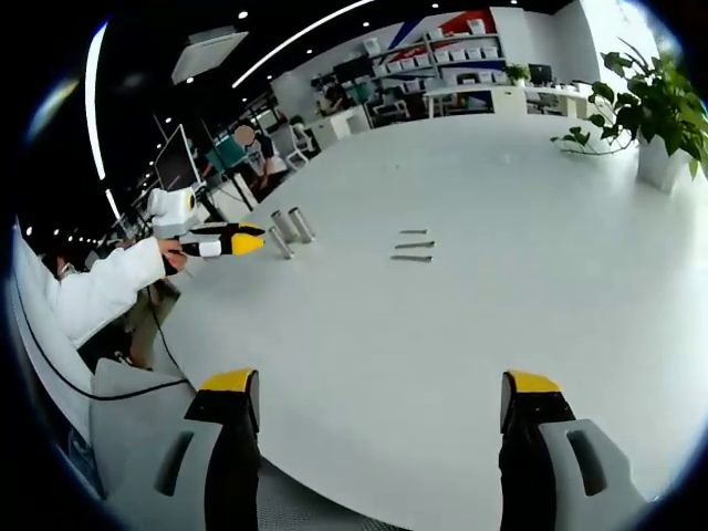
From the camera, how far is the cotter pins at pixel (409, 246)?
Roughly 12.0 inches from the viewpoint.
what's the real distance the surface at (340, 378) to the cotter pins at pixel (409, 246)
That's roughly 7.3 inches.
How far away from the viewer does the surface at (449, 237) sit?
Somewhere near 11.4 inches.
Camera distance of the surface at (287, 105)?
169.8 inches from the camera.
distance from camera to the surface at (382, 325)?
Looks like 9.2 inches.
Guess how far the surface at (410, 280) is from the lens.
Maybe 10.3 inches.
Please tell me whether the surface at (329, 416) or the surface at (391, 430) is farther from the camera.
The surface at (329, 416) is more distant.
